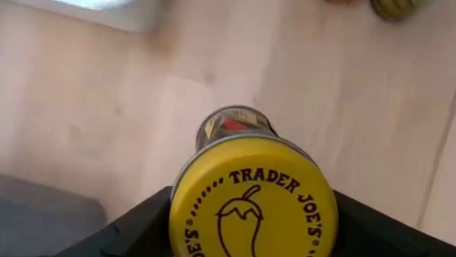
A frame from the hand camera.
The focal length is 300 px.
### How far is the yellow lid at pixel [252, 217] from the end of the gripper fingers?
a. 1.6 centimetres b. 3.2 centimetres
b.

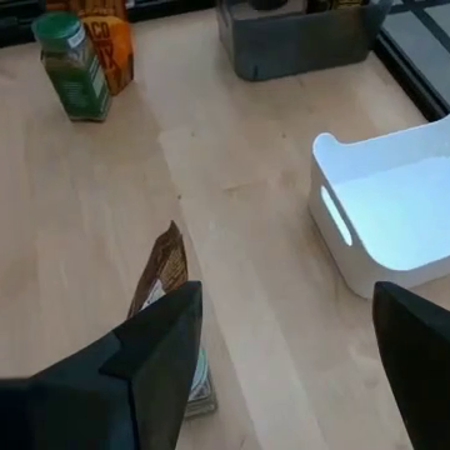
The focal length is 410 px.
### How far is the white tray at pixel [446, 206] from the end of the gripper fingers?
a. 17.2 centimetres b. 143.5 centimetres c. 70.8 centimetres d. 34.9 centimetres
d.

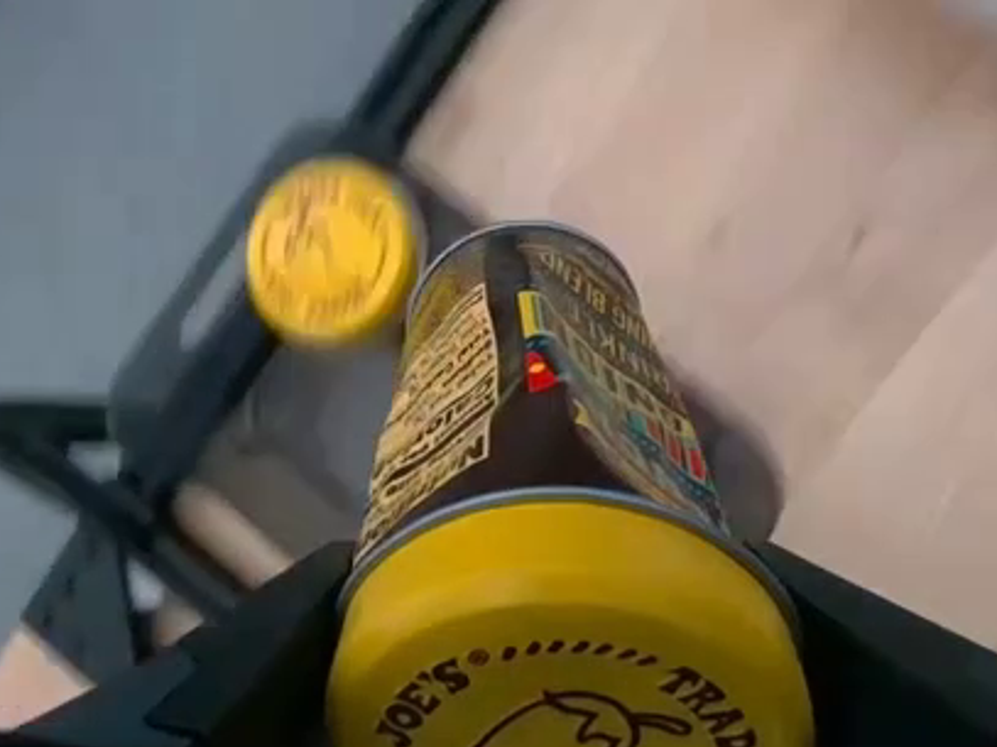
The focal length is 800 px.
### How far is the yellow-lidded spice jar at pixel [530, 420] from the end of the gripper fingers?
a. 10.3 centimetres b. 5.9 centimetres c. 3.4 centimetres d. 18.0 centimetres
c.

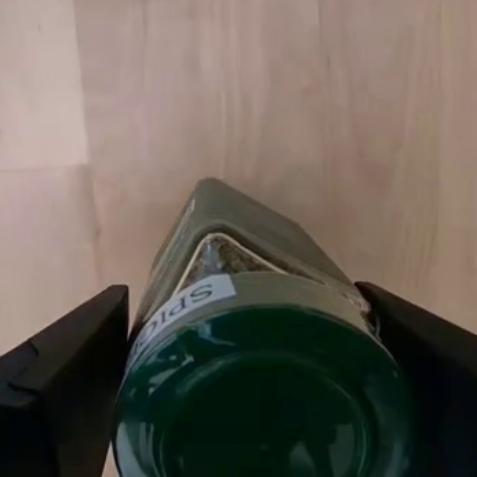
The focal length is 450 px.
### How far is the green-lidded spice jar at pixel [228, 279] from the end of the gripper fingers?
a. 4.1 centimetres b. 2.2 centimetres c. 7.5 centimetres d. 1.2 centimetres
a.

